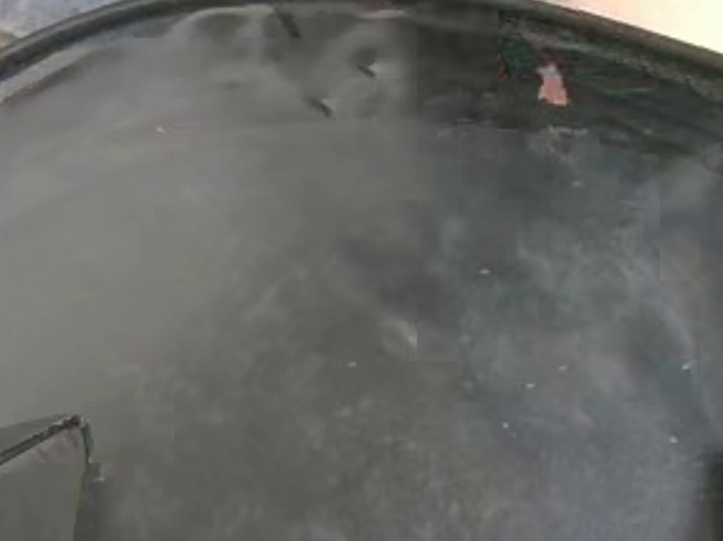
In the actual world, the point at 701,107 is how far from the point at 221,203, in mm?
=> 67 mm
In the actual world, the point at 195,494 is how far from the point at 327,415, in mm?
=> 17 mm
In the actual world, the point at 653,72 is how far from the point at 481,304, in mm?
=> 46 mm
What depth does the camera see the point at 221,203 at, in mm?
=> 134 mm
